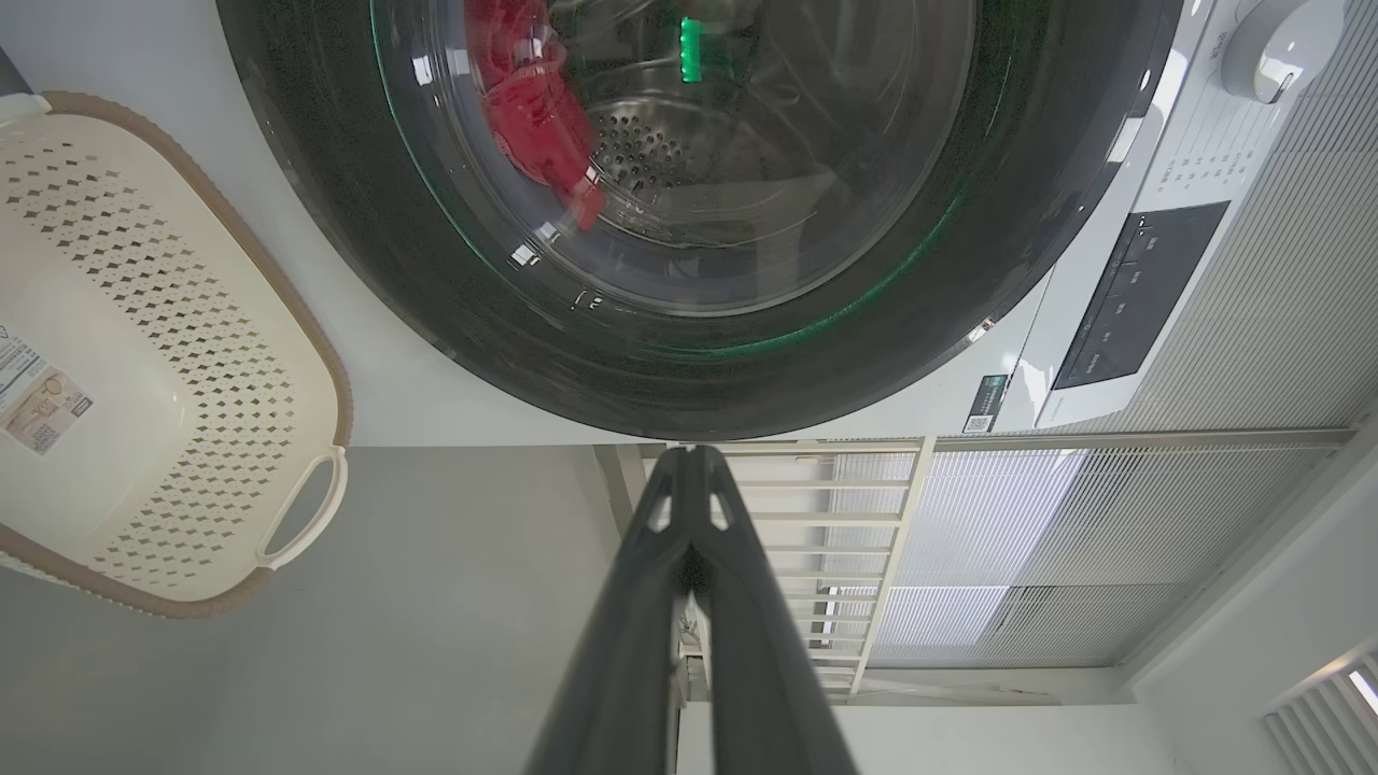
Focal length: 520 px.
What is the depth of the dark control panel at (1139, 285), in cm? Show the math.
Physical span: about 15.1 cm
Endpoints: (1089, 383), (1179, 208)
Span in the image = sqrt((1179 - 1089)^2 + (383 - 208)^2) = 197 px
Distance from the camera = focal length * physical span / span in the image = 520 * 15.1 / 197 = 39.9 cm
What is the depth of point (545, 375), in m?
0.400
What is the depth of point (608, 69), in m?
0.370
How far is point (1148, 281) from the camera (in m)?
0.383
